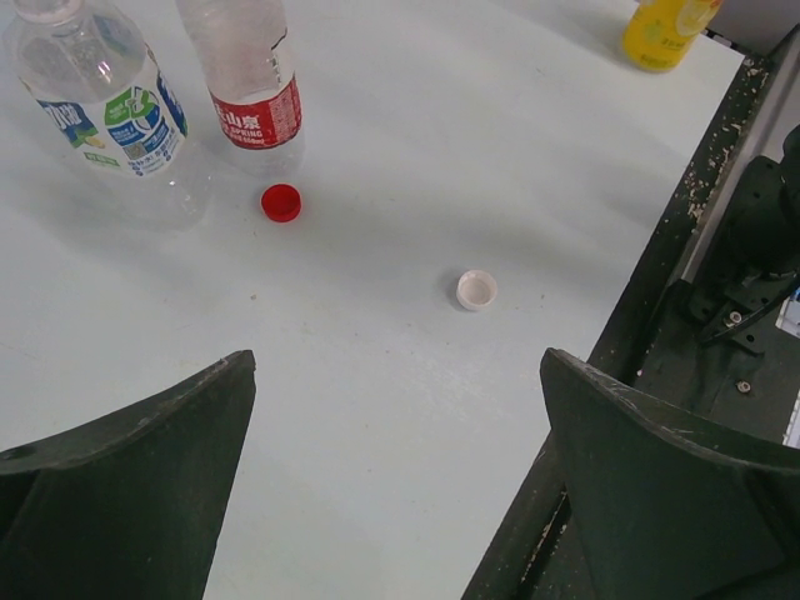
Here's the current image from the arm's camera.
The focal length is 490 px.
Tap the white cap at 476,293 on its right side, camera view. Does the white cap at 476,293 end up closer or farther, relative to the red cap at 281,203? Closer
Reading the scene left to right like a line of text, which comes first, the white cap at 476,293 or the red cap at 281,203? The red cap
